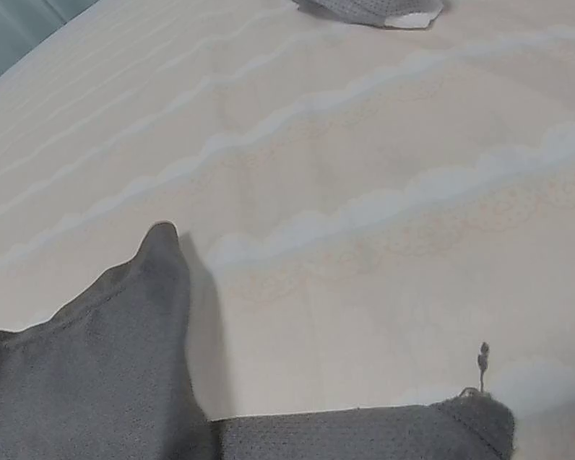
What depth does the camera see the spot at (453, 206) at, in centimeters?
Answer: 13.9
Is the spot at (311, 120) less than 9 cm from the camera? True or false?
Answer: false
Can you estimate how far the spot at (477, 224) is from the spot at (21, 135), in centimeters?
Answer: 50.9
